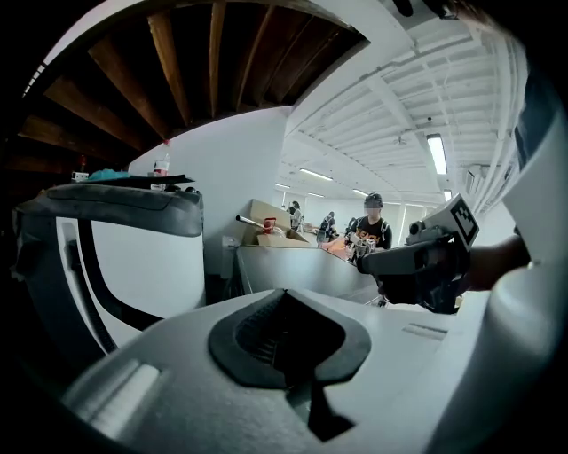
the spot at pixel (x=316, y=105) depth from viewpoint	4.4 ft
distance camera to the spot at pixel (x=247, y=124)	4.6 ft
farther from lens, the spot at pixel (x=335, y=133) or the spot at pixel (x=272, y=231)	The spot at pixel (x=335, y=133)
